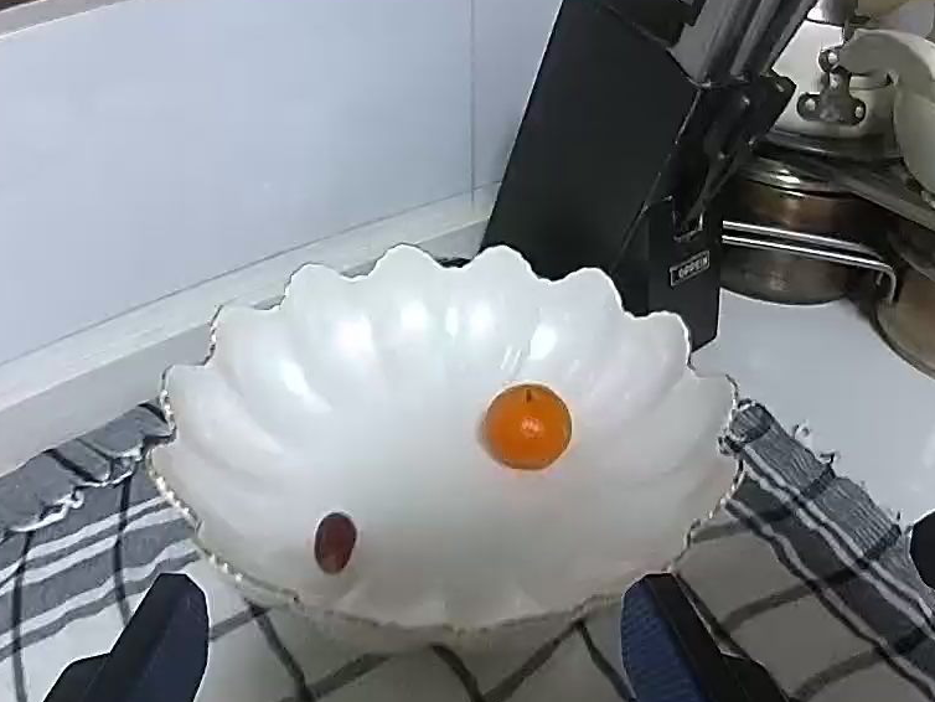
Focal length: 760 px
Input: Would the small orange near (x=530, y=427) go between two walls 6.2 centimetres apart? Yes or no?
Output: Yes.
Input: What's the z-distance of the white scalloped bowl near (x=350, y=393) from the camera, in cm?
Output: Around 45.2 centimetres.
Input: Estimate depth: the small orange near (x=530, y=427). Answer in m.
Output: Around 0.392 metres.
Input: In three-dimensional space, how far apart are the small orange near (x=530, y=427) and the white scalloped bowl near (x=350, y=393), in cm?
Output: Around 11.6 centimetres.
